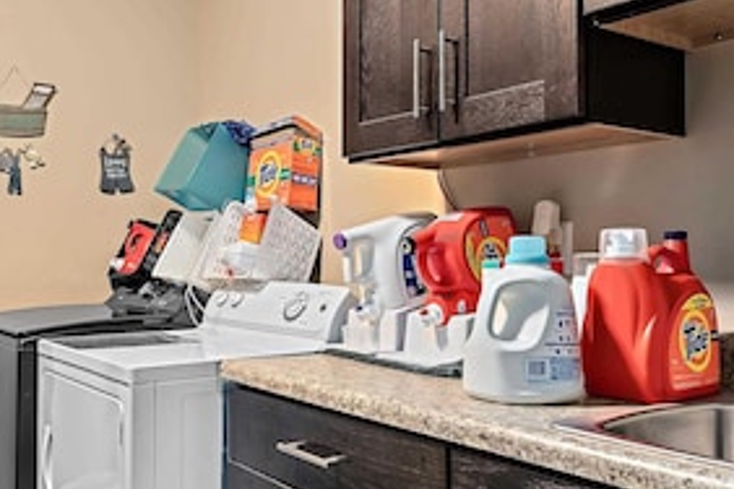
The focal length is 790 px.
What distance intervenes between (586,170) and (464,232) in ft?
1.01

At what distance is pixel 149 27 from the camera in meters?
3.23

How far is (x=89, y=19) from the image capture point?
307cm

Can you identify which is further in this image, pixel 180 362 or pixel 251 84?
pixel 251 84

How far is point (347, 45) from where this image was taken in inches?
75.9

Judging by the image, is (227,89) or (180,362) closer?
(180,362)

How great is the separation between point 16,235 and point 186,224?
71cm

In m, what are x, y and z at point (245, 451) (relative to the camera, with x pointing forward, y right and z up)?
(1.66, -0.26, -0.44)

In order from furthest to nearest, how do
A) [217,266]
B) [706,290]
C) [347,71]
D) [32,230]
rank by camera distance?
[32,230]
[217,266]
[347,71]
[706,290]

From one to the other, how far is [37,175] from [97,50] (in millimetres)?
556

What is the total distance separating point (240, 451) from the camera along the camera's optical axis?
5.49ft

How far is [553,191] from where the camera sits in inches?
73.5

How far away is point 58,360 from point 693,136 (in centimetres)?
157

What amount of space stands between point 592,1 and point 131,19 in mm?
2290

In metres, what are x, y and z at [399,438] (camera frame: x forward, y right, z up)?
(1.27, 0.05, -0.31)

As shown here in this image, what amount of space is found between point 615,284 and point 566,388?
8.2 inches

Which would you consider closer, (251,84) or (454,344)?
(454,344)

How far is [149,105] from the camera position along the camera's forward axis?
3221 mm

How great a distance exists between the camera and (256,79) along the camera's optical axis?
2.95 metres

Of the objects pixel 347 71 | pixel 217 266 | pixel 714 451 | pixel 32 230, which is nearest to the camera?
pixel 714 451

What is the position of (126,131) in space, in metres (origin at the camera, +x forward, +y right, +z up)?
(3.15, -0.98, 0.45)

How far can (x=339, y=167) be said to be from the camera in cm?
253

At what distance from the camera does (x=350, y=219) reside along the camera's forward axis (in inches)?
97.3
